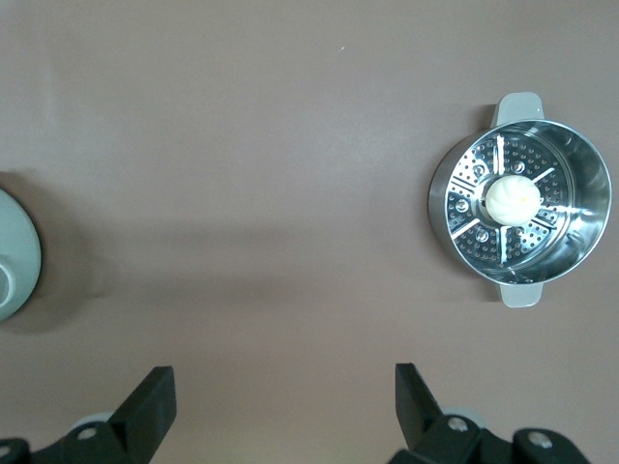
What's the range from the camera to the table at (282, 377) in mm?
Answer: Approximately 635 mm.
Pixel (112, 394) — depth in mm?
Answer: I'd estimate 639 mm.
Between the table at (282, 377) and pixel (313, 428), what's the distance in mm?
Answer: 109 mm or so.
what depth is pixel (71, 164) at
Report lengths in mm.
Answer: Pixel (71, 164) sits about 589 mm away.
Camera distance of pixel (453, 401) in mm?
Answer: I'd estimate 640 mm.
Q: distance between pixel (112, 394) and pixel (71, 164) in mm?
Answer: Approximately 393 mm.
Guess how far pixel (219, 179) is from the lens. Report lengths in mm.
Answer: It's about 590 mm away.
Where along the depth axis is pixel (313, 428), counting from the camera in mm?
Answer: The depth is 647 mm.
